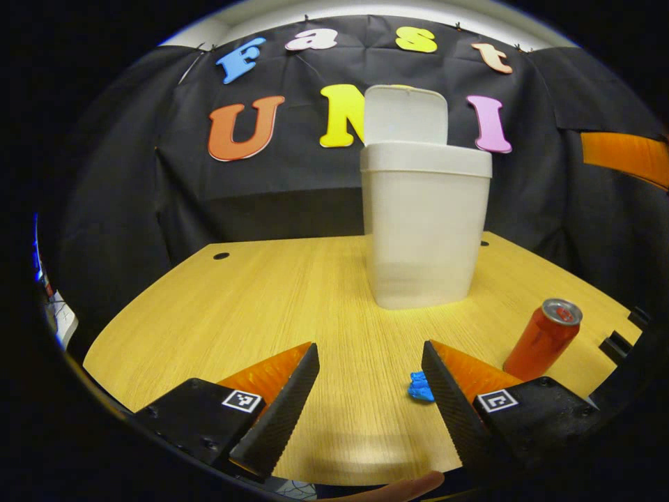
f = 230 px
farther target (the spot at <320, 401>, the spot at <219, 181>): The spot at <219, 181>
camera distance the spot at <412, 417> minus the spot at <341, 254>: -463 millimetres
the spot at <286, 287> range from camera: 449 millimetres
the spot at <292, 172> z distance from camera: 724 millimetres
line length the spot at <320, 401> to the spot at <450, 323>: 229 millimetres
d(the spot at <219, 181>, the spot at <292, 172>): 287 millimetres
